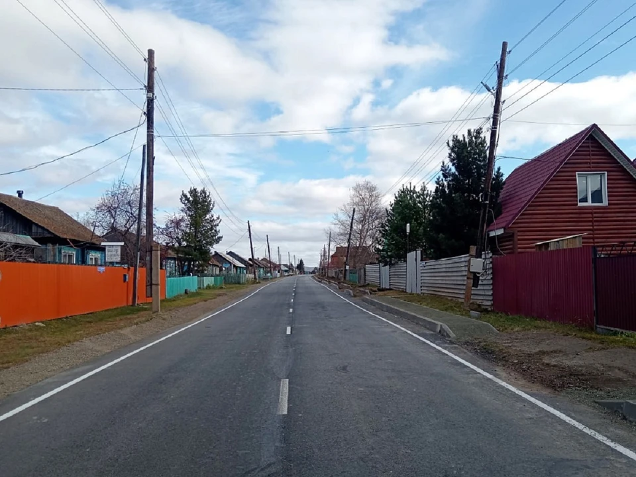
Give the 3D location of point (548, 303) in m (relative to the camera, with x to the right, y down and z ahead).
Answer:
(6.46, 1.81, 17.09)

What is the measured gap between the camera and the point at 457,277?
27.1 m

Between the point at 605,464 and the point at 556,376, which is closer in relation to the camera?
the point at 605,464

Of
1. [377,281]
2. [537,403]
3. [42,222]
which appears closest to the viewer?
[537,403]

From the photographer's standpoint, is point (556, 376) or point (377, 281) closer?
point (556, 376)

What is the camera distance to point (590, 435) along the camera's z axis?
680 centimetres

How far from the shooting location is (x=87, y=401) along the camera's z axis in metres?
8.84

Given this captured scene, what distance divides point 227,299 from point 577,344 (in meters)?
30.0

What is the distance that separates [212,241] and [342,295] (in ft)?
70.9

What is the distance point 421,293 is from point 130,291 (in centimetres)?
1639

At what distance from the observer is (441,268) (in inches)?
1195

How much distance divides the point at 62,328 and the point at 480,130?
20.3m

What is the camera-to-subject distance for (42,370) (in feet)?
39.3

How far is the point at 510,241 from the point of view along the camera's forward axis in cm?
2777

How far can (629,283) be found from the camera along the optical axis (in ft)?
42.8

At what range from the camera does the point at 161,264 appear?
55.4 m

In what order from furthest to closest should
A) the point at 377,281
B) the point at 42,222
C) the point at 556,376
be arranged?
the point at 377,281, the point at 42,222, the point at 556,376

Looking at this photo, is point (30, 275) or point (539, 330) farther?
point (30, 275)

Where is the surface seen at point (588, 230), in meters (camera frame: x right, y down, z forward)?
(12.09, -0.34, 27.22)

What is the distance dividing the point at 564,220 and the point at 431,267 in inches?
312

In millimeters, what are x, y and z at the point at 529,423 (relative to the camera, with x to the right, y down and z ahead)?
(2524, 2215, 7289)

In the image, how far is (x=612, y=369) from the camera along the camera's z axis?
33.3 ft

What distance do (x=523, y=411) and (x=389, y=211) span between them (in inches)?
1704
